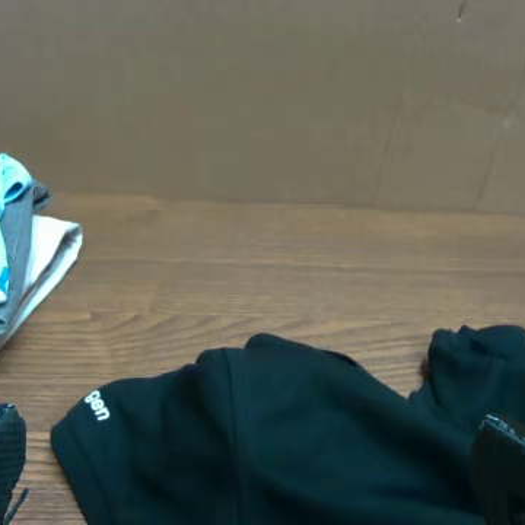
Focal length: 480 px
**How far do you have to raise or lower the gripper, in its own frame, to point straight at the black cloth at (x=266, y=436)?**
It's 3.6 inches down.

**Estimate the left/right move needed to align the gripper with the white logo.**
Best guess: 3.7 inches left.

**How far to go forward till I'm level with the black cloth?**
3.4 inches along the approach axis.

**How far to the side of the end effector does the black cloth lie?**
It's 0.3 inches right.

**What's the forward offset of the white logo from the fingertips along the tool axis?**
The white logo: 5.7 inches.

